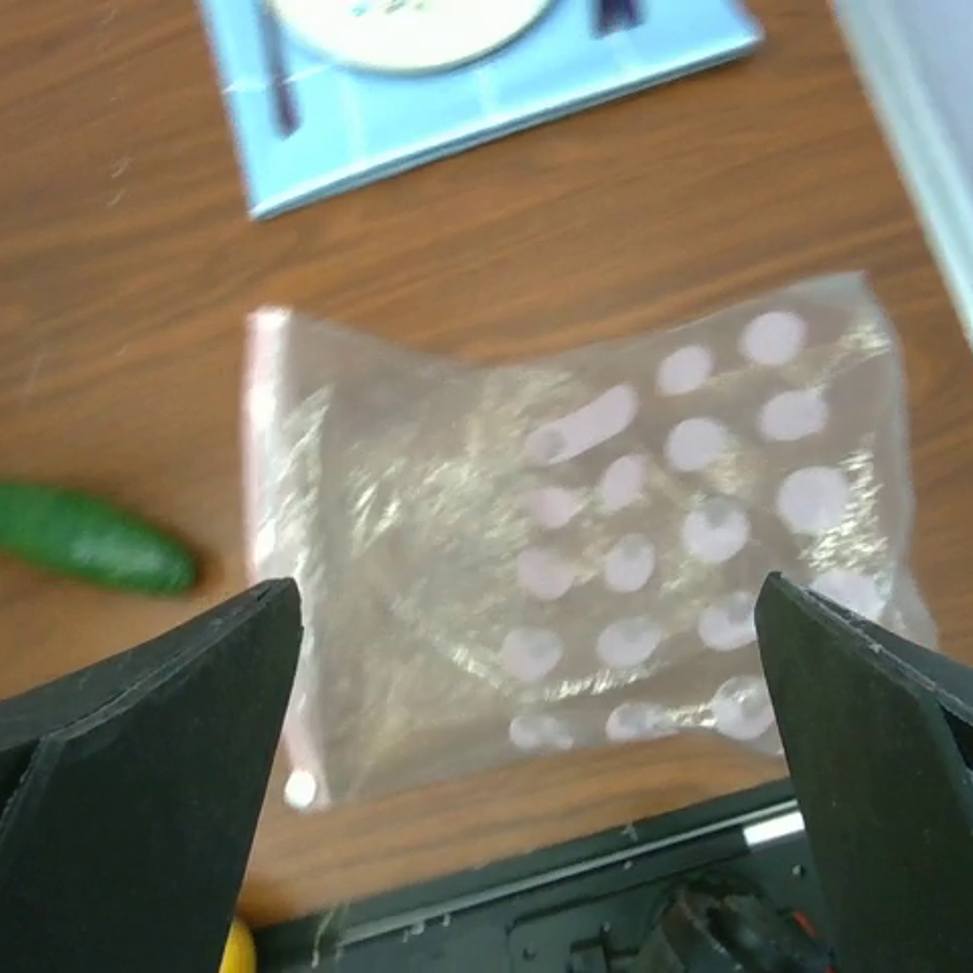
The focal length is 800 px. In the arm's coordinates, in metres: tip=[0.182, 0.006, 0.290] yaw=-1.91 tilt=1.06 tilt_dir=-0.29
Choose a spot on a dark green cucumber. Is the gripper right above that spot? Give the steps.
Dark green cucumber: at (67, 532)
Where the gripper would land: (580, 628)
Offset right in the image ≈ -0.270 m
Offset up in the image ≈ 0.049 m
Image right, in the arm's axes = (cos(yaw), sin(yaw)) = (cos(-1.91), sin(-1.91)) = (-0.333, -0.943)
Image up, in the arm's axes = (-sin(yaw), cos(yaw)) = (0.943, -0.333)
Move = offset right × image right + offset up × image up = -0.270 × (-0.333, -0.943) + 0.049 × (0.943, -0.333) = (0.136, 0.238) m
New position = tip + move = (0.182, 0.006) + (0.136, 0.238) = (0.318, 0.244) m
Distance to move = √(0.136² + 0.238²) = 0.274 m
Lined up (within 0.02 m)? 0.274 ≥ 0.02, so no
